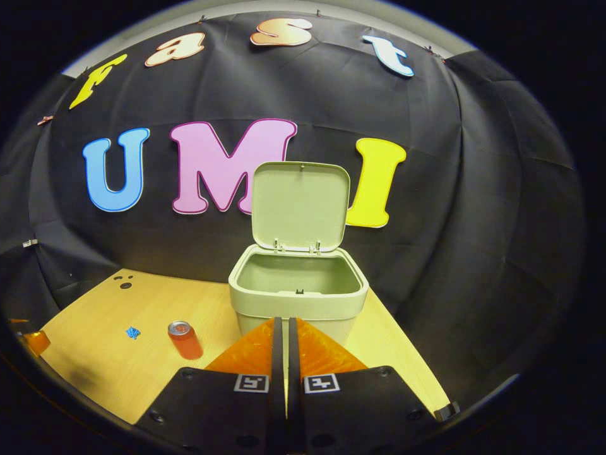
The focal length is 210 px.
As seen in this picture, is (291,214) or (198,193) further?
(198,193)

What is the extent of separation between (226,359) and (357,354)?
1.445 feet

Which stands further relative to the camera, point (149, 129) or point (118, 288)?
point (118, 288)

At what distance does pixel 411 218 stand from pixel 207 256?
687 mm

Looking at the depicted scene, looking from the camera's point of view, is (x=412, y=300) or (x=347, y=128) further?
(x=412, y=300)

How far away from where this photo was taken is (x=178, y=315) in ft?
1.538

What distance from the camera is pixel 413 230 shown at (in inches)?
24.71

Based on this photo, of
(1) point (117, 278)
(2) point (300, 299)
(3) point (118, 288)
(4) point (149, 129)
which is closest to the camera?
(2) point (300, 299)

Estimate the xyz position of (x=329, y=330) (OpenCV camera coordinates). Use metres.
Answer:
(0.040, 0.164, 0.251)

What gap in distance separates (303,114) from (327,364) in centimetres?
56.2

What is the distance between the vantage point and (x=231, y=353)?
0.289ft

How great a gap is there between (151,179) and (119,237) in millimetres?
317

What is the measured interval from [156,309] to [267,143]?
65.1 centimetres

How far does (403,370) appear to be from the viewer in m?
0.314

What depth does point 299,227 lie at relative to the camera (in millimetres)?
409

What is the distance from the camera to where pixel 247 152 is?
0.479 metres

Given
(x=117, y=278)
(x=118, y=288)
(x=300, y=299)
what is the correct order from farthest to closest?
(x=117, y=278), (x=118, y=288), (x=300, y=299)

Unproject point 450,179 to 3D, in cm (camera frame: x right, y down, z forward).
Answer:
(53.5, -19.7, 56.8)

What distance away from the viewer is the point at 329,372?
7.4 cm

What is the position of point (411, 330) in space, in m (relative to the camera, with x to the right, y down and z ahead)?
(0.470, 0.478, 0.656)

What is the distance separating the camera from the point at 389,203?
58.1 centimetres

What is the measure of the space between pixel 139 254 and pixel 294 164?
2.228ft

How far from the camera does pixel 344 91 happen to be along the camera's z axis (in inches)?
17.30
